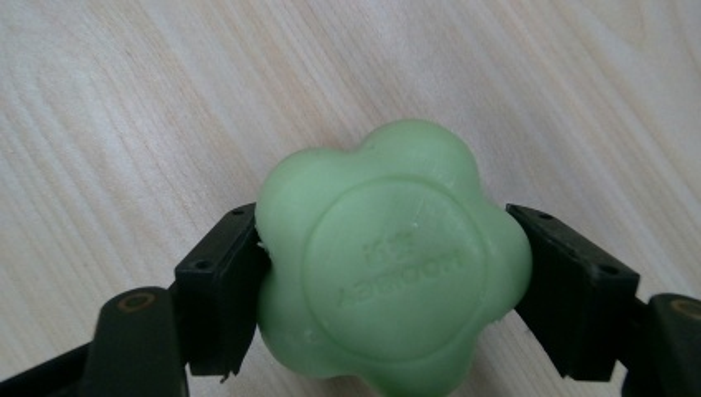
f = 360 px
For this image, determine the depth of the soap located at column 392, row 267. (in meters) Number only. 0.067
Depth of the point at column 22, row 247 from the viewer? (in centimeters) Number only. 10.7
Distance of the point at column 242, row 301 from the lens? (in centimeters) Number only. 7.3
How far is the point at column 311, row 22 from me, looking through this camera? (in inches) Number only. 4.4
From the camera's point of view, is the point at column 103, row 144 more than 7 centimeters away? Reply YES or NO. YES.
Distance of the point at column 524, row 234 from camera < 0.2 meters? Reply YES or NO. YES.
